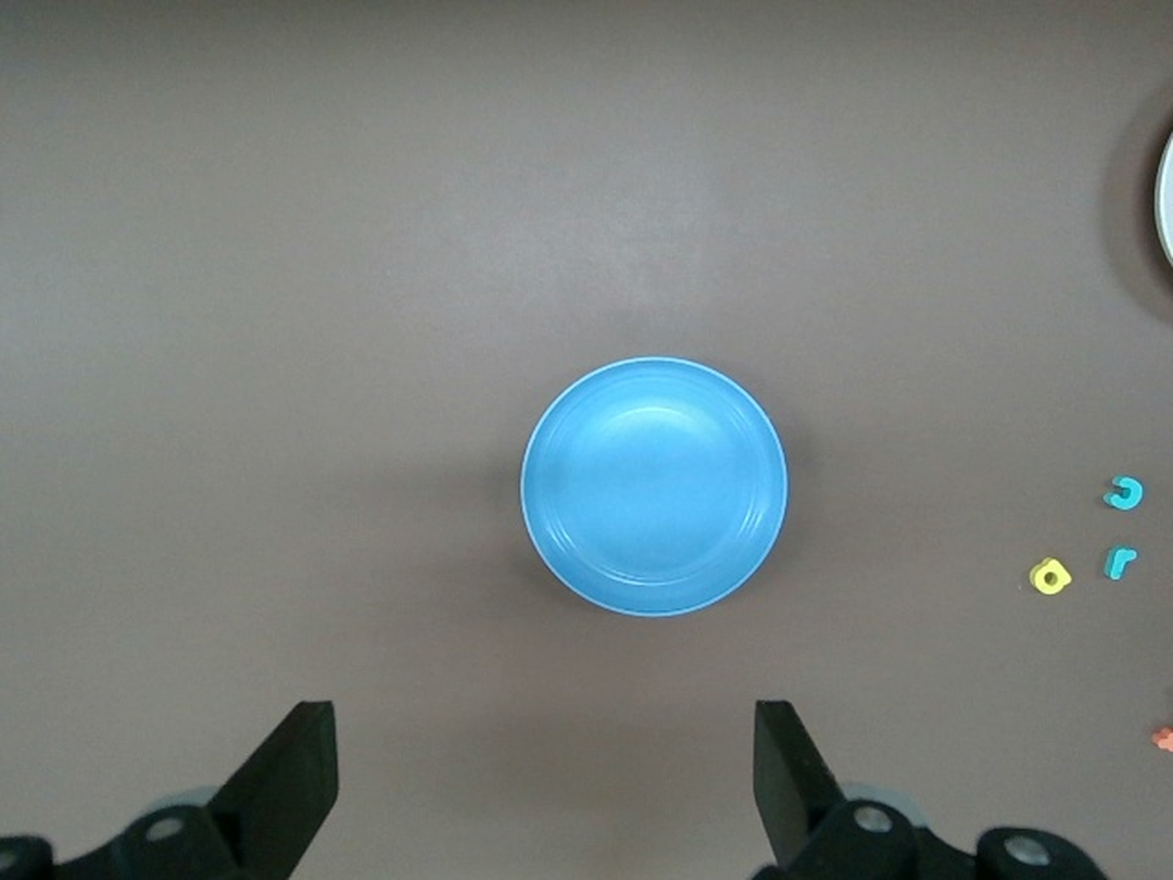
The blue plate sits 54.7 centimeters from the camera.
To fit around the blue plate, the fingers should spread 19.7 centimeters.
